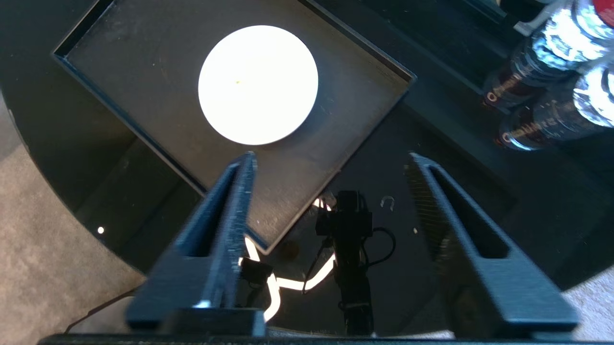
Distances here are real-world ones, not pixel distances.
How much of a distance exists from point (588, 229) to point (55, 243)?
1346mm

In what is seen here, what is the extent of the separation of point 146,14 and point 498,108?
1.447 ft

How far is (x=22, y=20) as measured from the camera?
409mm

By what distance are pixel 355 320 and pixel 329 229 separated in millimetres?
100

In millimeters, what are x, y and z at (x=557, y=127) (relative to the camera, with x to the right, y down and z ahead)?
(264, -49, 321)

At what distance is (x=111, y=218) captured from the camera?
1.211 feet

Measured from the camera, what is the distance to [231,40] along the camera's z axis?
320mm

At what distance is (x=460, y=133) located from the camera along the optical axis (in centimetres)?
34.0

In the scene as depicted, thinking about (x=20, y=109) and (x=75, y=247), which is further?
(x=75, y=247)

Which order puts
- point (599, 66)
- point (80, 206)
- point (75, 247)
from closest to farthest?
point (599, 66), point (80, 206), point (75, 247)

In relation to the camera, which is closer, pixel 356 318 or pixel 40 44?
pixel 356 318

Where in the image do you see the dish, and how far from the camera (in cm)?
[258,85], 32.3 cm

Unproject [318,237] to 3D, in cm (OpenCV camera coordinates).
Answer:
(1.3, 7.1, 34.5)

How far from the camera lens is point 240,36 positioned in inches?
12.58

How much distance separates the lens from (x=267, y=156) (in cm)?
35.4

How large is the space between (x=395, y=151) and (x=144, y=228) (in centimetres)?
30.4

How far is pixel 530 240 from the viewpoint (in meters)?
0.319

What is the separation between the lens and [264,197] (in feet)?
1.149
